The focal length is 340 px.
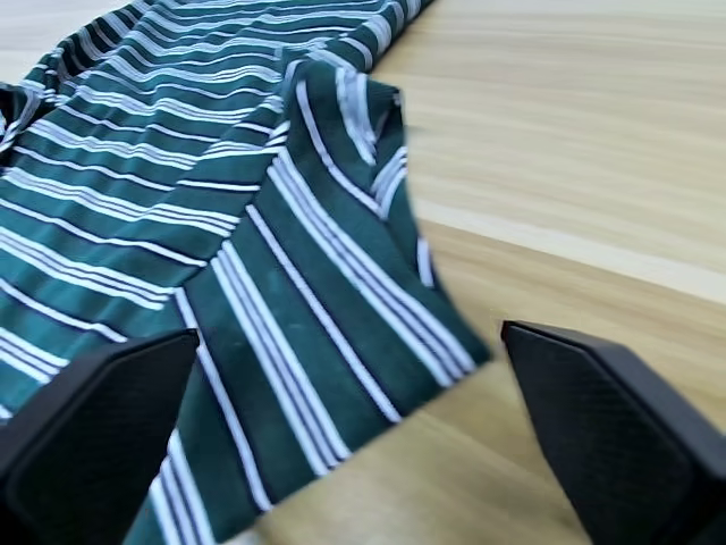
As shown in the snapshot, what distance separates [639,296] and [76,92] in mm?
369

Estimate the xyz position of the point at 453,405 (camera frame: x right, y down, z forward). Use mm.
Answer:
(31, 38, 115)

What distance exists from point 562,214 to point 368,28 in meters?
0.154

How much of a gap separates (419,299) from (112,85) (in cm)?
27.9

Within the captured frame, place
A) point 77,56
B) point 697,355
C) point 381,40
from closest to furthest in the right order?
1. point 697,355
2. point 381,40
3. point 77,56

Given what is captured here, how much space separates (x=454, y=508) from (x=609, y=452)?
0.058 metres

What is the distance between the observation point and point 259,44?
22.9 cm

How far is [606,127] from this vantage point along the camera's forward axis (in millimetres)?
148

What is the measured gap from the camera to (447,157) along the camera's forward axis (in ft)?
0.532

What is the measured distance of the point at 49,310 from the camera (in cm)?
16.4

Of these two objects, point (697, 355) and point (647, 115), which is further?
point (647, 115)

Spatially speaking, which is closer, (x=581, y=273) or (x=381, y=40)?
(x=581, y=273)

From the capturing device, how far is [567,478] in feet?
0.233

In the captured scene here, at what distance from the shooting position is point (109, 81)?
0.823 ft

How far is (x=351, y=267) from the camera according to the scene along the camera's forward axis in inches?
5.48

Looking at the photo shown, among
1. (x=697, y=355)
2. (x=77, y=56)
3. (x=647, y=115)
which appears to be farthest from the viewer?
(x=77, y=56)

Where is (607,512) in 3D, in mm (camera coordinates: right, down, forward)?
(44, 39, 60)

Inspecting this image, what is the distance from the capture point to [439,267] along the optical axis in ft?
0.453

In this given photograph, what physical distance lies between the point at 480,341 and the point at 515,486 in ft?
0.146

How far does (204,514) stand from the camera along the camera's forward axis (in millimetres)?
114

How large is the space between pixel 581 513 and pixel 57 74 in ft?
1.337

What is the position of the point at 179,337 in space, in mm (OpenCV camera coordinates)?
(-46, 12, 88)

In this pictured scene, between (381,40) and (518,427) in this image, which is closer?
(518,427)
